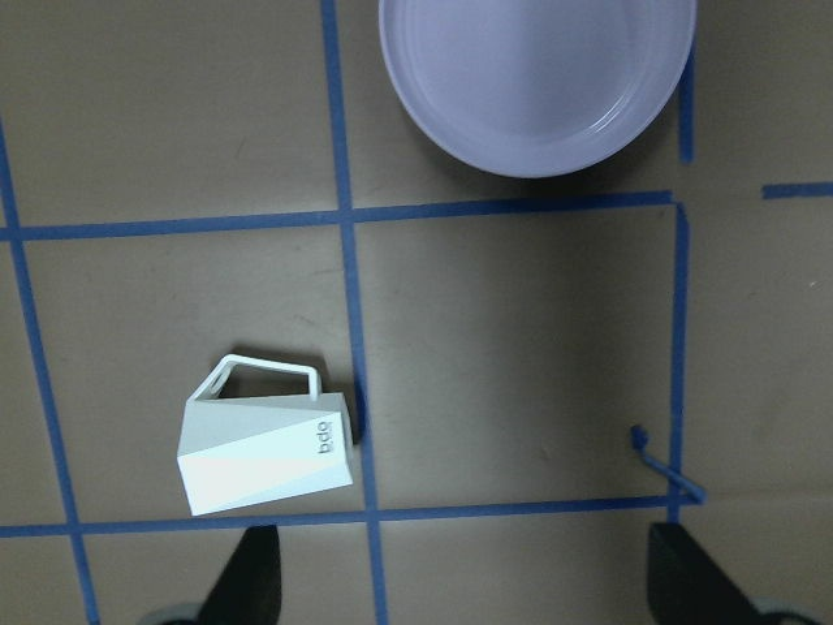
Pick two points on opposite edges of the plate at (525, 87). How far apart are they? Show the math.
Real span ≈ 18.3 cm
Opposite edges: (396, 88), (673, 88)
Span in pixels = 673 - 396 = 277 px
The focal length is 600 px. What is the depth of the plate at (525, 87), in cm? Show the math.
Depth = focal length · real span / span in pixels = 600 · 18.3 / 277 = 39.6 cm
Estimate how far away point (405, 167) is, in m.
0.418
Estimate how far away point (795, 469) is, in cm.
47.5
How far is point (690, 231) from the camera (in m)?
0.431
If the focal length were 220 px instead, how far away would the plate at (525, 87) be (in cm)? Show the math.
Depth = focal length · real span / span in pixels = 220 · 18.3 / 277 = 14.5 cm
